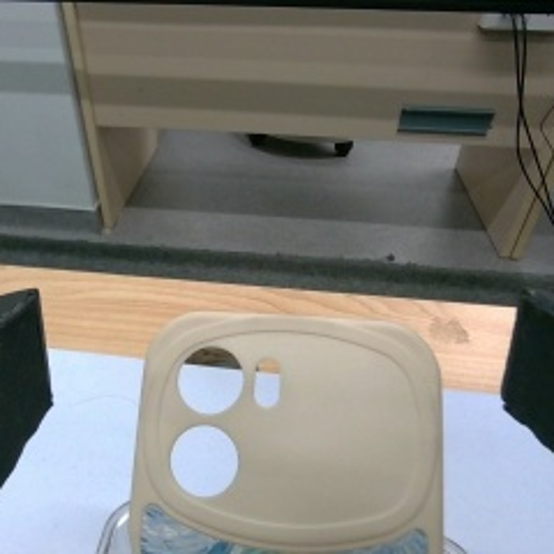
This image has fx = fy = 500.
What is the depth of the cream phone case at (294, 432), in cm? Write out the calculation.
Real span ≈ 8.1 cm
Endpoints: (137, 432), (442, 432)
Apparent span = 442 - 137 = 305 px
Distance from the camera = focal length * real span / apparent span = 500 * 8.1 / 305 = 13.3 cm
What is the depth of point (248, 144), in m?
2.046
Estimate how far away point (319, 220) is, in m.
1.598
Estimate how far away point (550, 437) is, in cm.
8.0
